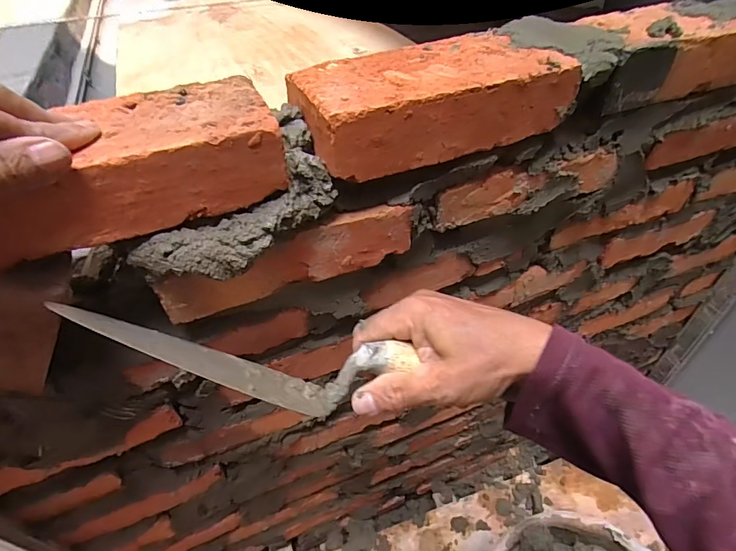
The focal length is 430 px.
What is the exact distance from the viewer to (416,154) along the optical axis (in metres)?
0.291

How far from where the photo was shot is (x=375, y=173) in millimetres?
287

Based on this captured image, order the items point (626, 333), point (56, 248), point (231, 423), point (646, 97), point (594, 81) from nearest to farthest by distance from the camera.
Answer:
point (56, 248) → point (594, 81) → point (646, 97) → point (231, 423) → point (626, 333)

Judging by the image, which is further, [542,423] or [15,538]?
[15,538]

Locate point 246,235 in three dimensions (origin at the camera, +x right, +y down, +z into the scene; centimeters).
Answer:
(-7.5, -2.5, 26.2)

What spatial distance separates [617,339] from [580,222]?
1.117ft

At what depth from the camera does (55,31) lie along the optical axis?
94.0cm

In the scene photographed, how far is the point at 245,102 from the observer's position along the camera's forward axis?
0.267 m

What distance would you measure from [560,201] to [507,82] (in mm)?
146

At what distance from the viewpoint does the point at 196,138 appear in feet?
0.759

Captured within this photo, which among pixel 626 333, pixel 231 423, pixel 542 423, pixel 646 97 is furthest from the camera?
pixel 626 333

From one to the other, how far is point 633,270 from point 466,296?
266mm

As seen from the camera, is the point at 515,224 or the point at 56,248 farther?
the point at 515,224

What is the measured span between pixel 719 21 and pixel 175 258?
0.476 meters

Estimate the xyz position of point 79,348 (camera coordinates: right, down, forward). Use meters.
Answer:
(-0.208, 0.053, 0.307)

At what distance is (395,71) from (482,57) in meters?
0.067

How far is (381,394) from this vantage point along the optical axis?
270mm

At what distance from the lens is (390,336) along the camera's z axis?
0.283 metres

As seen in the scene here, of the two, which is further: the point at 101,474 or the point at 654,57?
the point at 101,474

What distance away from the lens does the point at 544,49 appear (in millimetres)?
313

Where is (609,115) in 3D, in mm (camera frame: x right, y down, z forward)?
(197, -130, 347)

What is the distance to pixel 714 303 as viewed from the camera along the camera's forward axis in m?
0.677

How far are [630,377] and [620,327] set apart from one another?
0.459 m
